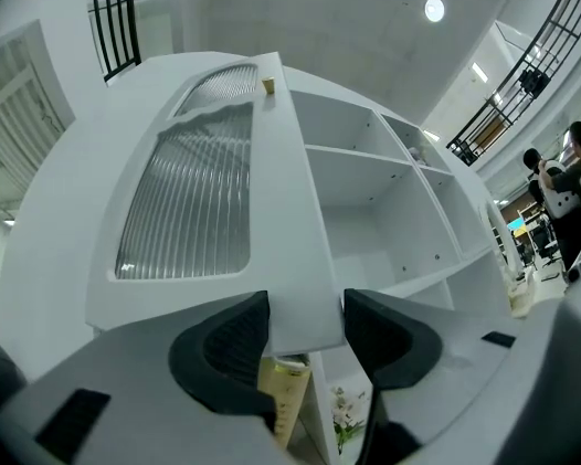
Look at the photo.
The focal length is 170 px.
the spot at (444,194) depth from viewpoint	52.2 centimeters
distant one of the spot at (309,263), the spot at (302,76)	the spot at (302,76)
more distant of the spot at (373,83) / the spot at (390,133)	the spot at (373,83)
deeper of the spot at (324,81) and the spot at (324,122)	the spot at (324,81)
